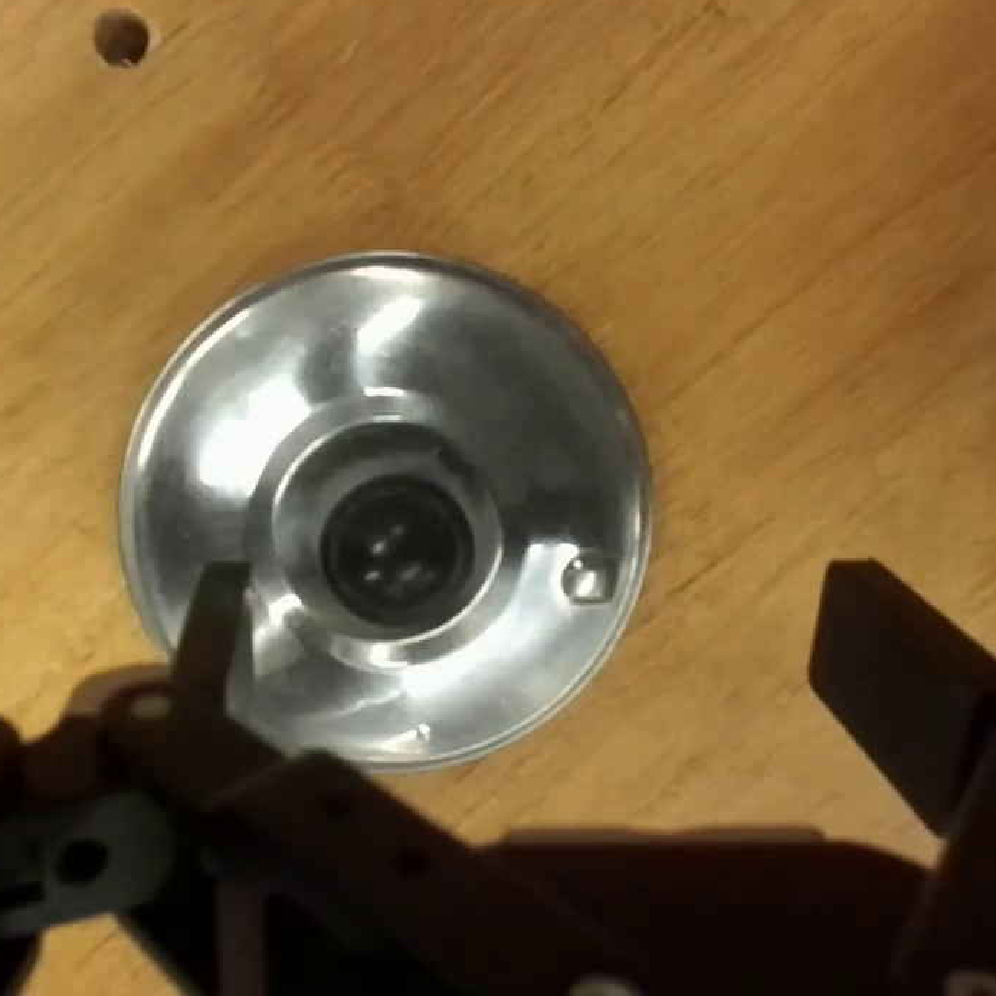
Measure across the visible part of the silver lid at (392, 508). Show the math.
True size ≈ 9.4 cm
Edge pixels: (196, 333), (585, 682)
Size in pixels = √((585 - 196)² + (682 - 333)²) = 523 px
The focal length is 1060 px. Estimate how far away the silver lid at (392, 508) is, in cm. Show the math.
Depth = focal length × true size / size in pixels = 1060 × 9.4 / 523 = 19.1 cm
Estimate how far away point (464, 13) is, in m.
0.18
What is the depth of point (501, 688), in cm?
19.3
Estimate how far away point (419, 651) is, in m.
0.18
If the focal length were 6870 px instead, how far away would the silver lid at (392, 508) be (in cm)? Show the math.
Depth = focal length × true size / size in pixels = 6870 × 9.4 / 523 = 123.5 cm
